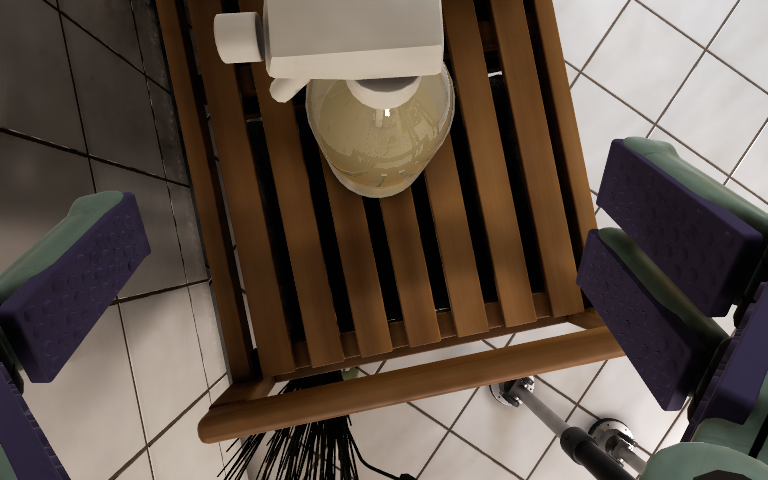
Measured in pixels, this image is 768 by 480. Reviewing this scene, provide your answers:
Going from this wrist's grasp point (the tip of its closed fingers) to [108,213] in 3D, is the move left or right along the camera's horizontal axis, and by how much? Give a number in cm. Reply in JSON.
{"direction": "left", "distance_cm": 6.1}

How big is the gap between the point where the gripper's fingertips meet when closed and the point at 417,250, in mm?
264

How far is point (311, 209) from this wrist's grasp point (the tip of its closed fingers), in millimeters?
266

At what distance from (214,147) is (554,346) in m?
0.90

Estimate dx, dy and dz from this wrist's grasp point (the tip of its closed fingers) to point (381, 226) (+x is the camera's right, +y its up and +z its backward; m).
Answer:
(-0.001, 0.020, -0.776)

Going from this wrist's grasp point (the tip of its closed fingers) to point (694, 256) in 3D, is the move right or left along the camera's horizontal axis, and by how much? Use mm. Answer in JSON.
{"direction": "right", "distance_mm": 62}

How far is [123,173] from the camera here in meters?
0.75

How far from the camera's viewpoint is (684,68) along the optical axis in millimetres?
1068

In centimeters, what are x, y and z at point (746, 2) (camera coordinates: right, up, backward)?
(80.8, 52.9, -107.3)

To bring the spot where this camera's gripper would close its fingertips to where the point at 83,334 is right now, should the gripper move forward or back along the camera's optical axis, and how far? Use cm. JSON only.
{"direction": "back", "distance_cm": 2.9}

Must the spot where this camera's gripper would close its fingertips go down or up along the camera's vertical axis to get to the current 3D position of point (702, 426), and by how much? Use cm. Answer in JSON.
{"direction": "down", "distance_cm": 2.7}

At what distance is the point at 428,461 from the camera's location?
1.05 meters

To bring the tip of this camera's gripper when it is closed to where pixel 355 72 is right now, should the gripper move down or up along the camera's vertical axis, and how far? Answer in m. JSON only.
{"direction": "up", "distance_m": 0.055}

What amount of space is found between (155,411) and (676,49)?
1245mm

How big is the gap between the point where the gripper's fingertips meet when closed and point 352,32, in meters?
0.07

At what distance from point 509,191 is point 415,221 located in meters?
0.08

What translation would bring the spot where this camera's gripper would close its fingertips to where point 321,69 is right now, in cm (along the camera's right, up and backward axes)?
(-1.9, 5.5, -4.1)

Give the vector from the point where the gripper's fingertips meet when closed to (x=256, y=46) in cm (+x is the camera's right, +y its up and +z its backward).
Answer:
(-3.9, 6.0, -3.3)

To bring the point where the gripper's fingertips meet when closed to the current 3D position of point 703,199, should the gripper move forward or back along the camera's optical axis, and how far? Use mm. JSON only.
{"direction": "back", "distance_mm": 39}

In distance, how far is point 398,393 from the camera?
313 mm
